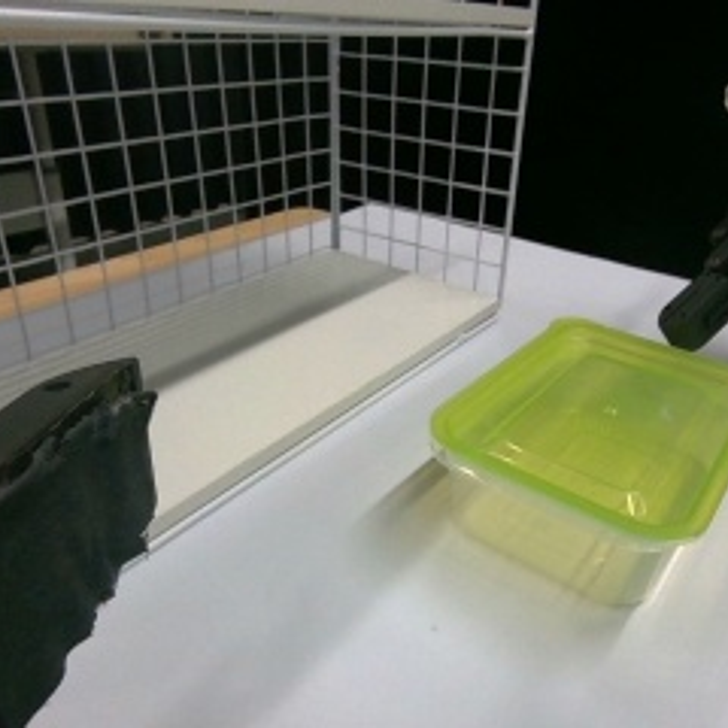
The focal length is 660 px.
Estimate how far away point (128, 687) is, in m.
0.211
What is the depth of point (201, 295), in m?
0.447
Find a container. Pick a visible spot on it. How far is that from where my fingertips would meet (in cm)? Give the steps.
Where the fingertips would meet: pixel (468, 408), depth: about 11.4 cm
Container: pixel (593, 438), depth: about 32.1 cm
Ahead = object depth - fingertip depth = 32.1 - 11.4 = 20.7 cm
Right of the fingertips: about 7.8 cm
Down from the fingertips: about 2.8 cm
Straight-line distance = sqrt(ahead^2 + right^2 + down^2) = sqrt(20.7^2 + 7.8^2 + 2.8^2) = 22.3 cm
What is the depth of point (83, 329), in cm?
39.2
